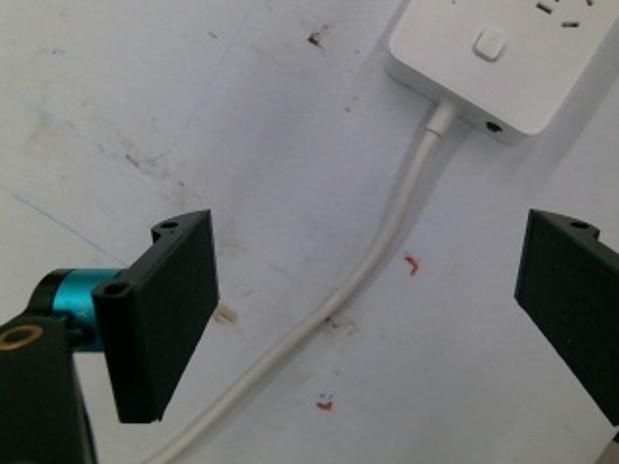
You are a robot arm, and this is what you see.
(1) The point at column 434, row 134 — depth? I need it in m. Reply in plain English.
Solution: Judging by eye, the point at column 434, row 134 is 0.212 m from the camera.
(2) What's the depth of the point at column 498, row 275 in this frame? I need it in m. Reply in plain English.
Solution: The point at column 498, row 275 sits 0.227 m from the camera.
(3) Guess how far the point at column 554, row 368 is from the lens. I need it in m. Reply in plain English.
Solution: The z-distance from the camera to the point at column 554, row 368 is 0.226 m.
(4) Find which of the point at column 0, row 33 and the point at column 434, row 120 lies farther from the camera. Reply in plain English.
Solution: Seen from the camera, of the point at column 0, row 33 and the point at column 434, row 120 the further one is the point at column 0, row 33.
(5) Please determine how far apart the point at column 594, row 335 and the point at column 0, row 33 are. I need it in m. Reply in plain English.
Solution: A straight line from the point at column 594, row 335 to the point at column 0, row 33 would be 0.331 m long.
(6) What distance separates the point at column 240, row 132 from the camera? I need it in m. Reply in plain English.
Solution: Relative to the camera, the point at column 240, row 132 sits at a depth of 0.242 m.
(7) need distance the point at column 434, row 120 to the point at column 554, row 368
I need it in m. Reply in plain English.
Solution: Measured point to point, the point at column 434, row 120 and the point at column 554, row 368 are 0.152 m apart.
(8) Say the depth of the point at column 594, row 335. I need it in m. Reply in plain English.
Solution: The estimated depth of the point at column 594, row 335 from the camera is 0.080 m.
